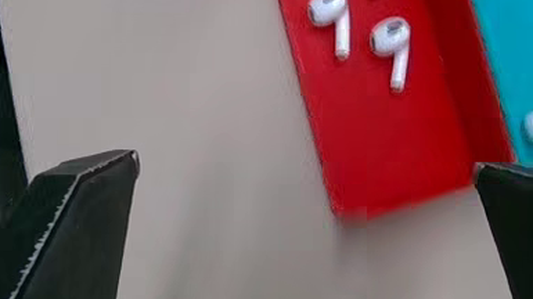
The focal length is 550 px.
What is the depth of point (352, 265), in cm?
23.3
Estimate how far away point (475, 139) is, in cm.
24.7
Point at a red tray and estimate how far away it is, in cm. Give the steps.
Position in the image: (393, 150)
Edge pixels: (293, 50), (469, 4)
Size in the image = √((469 − 293)² + (50 − 4)²) = 182 px
Actual size ≈ 7.9 cm
Distance from the camera = focal length × actual size ÷ size in the image = 550 × 7.9 ÷ 182 = 23.9 cm
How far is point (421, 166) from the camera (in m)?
0.246
